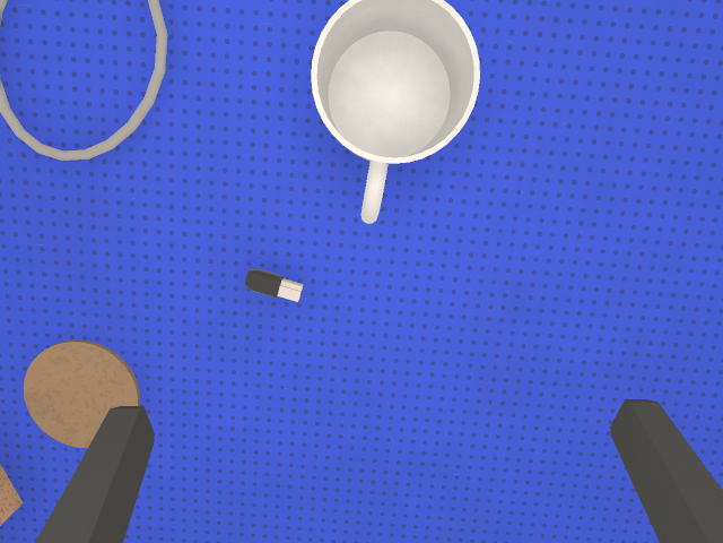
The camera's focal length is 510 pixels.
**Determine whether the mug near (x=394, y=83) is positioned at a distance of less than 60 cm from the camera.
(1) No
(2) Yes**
(2) Yes

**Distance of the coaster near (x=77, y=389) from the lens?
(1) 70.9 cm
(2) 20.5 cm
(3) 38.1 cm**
(3) 38.1 cm

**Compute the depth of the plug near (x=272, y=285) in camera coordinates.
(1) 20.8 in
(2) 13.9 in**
(2) 13.9 in

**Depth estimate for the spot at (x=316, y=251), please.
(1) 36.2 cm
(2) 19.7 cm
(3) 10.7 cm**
(1) 36.2 cm

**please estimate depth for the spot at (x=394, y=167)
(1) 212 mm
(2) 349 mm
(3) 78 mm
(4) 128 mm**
(2) 349 mm

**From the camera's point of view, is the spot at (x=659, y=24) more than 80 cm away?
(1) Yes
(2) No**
(2) No

